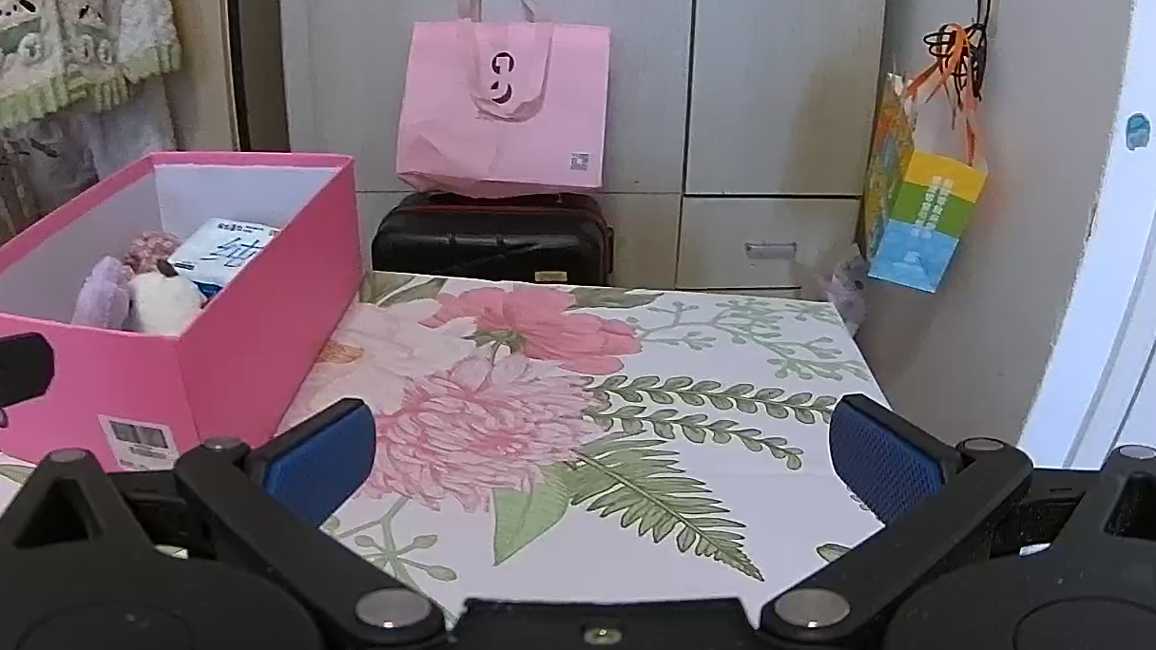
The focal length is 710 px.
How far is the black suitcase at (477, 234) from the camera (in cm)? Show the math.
True size ~ 36.0 cm
Endpoints: (376, 230), (613, 241)
Size in the image = sqrt((613 - 376)**2 + (241 - 230)**2) = 237 px
Distance from the camera = focal length * true size / size in the image = 710 * 36.0 / 237 = 107.8 cm
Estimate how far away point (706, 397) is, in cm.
44.9
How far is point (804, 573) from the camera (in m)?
0.31
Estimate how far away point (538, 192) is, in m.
1.06
